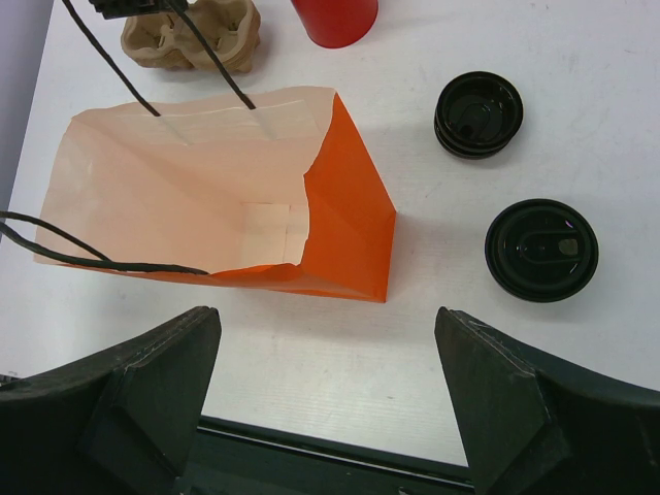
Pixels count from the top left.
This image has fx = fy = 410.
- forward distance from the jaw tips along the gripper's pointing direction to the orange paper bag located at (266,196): 279 mm
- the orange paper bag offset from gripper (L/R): left: 71 mm
